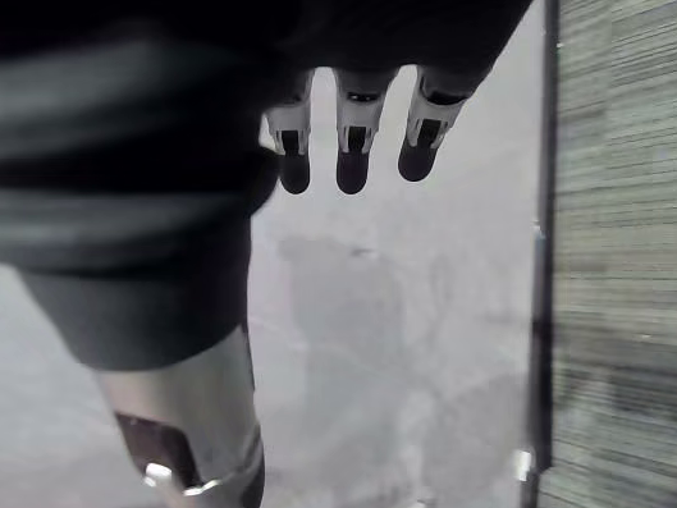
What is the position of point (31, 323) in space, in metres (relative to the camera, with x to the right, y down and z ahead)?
(-0.143, 0.032, 0.169)

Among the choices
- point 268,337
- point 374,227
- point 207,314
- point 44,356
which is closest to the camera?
point 207,314

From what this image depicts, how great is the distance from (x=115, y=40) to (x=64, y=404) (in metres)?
0.198

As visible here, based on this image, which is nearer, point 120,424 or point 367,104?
point 120,424

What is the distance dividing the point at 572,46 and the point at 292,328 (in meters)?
0.711

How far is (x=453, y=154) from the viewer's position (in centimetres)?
44.6

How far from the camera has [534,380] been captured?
0.535 meters

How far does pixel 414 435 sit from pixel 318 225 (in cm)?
21.5

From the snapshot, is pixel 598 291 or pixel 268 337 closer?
pixel 268 337

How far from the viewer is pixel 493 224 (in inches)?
19.47

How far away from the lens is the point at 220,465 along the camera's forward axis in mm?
73

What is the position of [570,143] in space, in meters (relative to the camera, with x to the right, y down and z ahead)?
(0.377, -0.179, 0.664)

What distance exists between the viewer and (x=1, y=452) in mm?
156

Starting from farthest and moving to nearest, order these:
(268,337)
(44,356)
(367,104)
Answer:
(268,337), (44,356), (367,104)

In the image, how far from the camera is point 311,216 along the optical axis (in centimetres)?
29.4

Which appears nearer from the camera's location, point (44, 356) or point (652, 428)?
point (44, 356)

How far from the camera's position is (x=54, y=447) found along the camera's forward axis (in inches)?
6.66

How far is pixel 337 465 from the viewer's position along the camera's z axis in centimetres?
28.5

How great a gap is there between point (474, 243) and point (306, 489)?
1.046ft

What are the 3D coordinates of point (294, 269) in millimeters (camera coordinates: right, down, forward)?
(-32, 11, 278)

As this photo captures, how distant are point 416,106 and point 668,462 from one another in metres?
0.646

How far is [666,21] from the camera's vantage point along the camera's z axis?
587 millimetres

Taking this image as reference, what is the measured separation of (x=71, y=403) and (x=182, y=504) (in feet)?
0.470
